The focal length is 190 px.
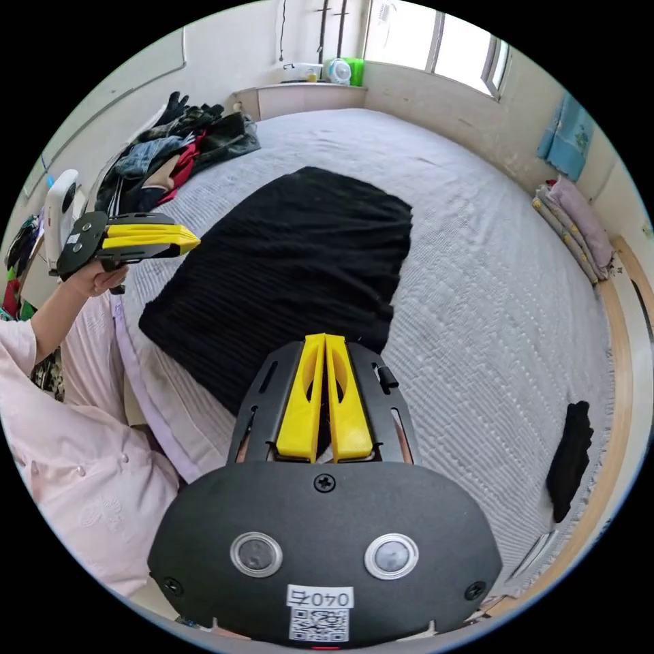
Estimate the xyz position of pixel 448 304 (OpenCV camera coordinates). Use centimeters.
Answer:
(15.5, -3.8, 21.1)

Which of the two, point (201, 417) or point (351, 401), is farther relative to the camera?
point (201, 417)

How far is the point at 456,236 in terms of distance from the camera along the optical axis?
0.267m

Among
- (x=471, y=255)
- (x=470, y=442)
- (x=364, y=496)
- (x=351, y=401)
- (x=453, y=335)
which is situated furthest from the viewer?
(x=471, y=255)

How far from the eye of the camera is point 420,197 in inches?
11.86

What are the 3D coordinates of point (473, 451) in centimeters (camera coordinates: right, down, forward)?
(15.9, 12.6, 14.7)

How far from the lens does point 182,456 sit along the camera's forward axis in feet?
0.469

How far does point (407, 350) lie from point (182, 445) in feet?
0.842

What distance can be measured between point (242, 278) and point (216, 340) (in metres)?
0.071

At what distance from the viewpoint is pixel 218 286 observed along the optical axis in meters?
0.188

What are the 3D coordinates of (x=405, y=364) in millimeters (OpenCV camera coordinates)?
(79, 29, 179)

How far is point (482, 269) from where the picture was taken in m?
0.243

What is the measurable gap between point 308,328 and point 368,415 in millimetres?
118

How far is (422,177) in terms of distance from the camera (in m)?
0.345

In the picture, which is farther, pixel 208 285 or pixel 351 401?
pixel 208 285

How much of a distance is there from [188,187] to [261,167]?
0.179m

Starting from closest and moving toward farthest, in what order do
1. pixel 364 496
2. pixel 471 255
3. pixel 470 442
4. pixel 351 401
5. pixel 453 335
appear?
pixel 364 496 < pixel 351 401 < pixel 470 442 < pixel 453 335 < pixel 471 255

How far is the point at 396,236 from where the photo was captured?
23.3cm

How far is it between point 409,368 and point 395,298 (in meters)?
0.080

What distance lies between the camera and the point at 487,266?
0.247 metres

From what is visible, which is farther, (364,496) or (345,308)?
(345,308)

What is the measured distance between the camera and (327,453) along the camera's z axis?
0.151 m

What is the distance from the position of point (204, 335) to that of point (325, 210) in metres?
0.222
